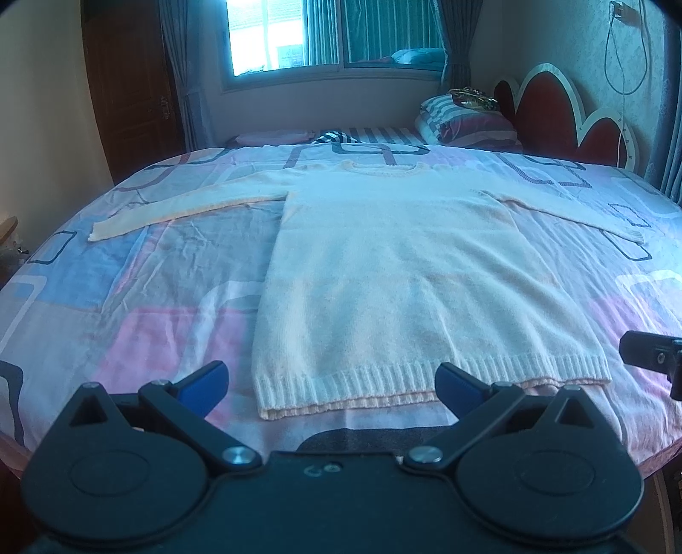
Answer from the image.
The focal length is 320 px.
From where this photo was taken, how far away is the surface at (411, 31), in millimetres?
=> 1915
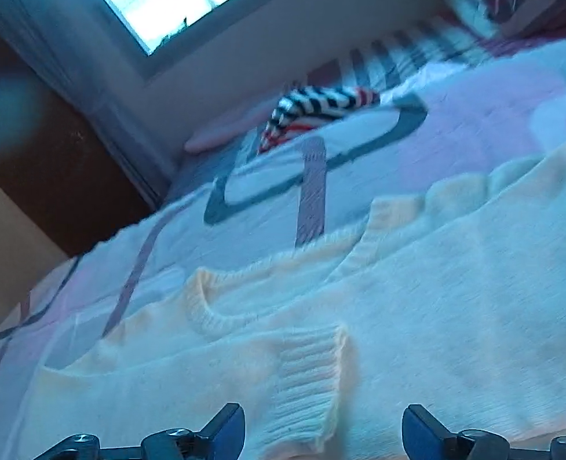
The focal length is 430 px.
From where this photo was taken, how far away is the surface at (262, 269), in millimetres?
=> 323
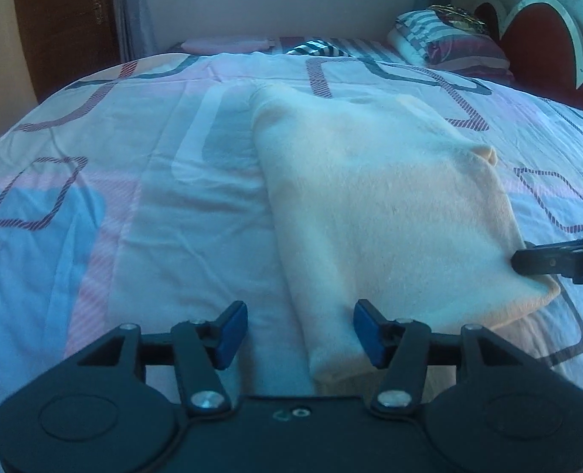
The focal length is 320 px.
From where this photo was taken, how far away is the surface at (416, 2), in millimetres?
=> 1536
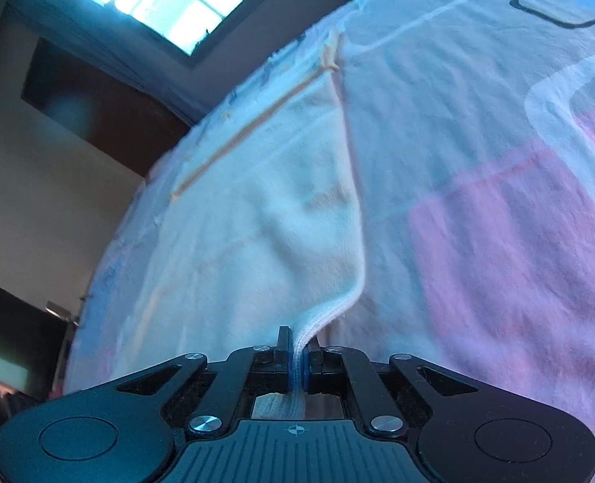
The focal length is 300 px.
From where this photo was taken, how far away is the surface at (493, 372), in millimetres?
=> 94
